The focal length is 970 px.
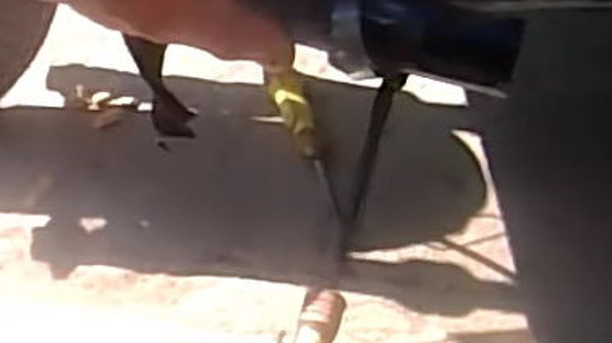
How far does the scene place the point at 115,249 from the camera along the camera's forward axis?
795mm

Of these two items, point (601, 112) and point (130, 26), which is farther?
point (601, 112)

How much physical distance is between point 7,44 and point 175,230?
217 millimetres

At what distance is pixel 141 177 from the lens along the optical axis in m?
0.840

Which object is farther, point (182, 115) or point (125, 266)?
point (125, 266)

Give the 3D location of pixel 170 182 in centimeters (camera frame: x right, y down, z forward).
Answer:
(-11.5, 0.9, 82.9)

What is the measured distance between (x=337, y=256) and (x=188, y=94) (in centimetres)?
23.3

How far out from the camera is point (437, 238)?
2.503ft

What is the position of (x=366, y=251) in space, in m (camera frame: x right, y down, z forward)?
(0.048, 0.063, 0.761)

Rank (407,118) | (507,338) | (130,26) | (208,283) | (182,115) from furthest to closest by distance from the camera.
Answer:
1. (407,118)
2. (208,283)
3. (507,338)
4. (182,115)
5. (130,26)

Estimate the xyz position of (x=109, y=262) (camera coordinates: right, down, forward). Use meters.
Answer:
(-0.159, 0.074, 0.788)

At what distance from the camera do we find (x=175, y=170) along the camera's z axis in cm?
83.3

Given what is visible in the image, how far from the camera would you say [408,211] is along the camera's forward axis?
775 mm

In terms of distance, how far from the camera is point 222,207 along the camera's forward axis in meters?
0.801

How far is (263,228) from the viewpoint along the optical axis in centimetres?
78.0

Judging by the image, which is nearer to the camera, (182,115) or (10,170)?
(182,115)

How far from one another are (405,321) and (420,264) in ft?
0.189

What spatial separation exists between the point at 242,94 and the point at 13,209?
8.85 inches

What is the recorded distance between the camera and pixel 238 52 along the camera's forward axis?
14.78 inches

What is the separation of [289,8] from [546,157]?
0.491m

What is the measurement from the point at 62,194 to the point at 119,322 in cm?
14.4

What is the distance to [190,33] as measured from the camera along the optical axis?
35.6 cm

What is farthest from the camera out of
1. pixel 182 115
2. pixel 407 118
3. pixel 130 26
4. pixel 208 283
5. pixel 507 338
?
pixel 407 118
